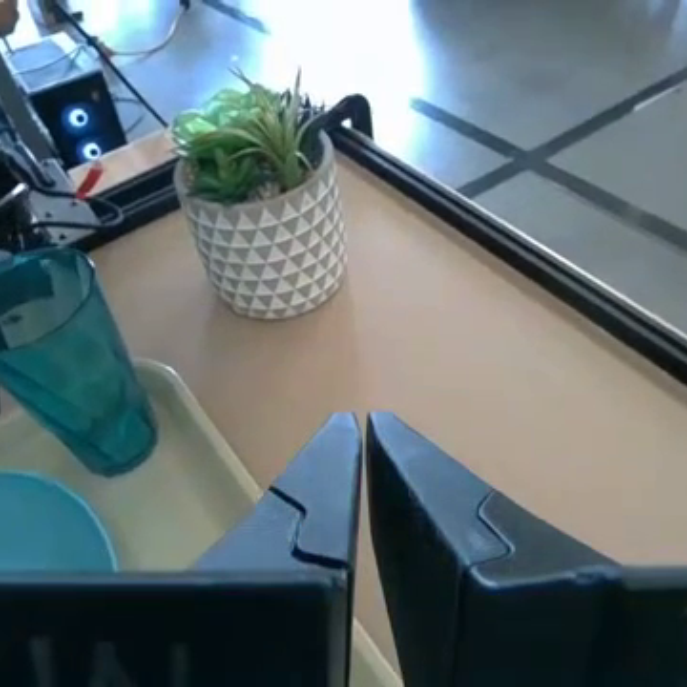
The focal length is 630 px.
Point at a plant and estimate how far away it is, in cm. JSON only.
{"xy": [247, 140], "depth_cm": 48.8}
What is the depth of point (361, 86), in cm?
299.0
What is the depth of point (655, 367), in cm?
47.1
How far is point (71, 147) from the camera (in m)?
2.157
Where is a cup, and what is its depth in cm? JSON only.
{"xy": [31, 352], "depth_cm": 35.2}
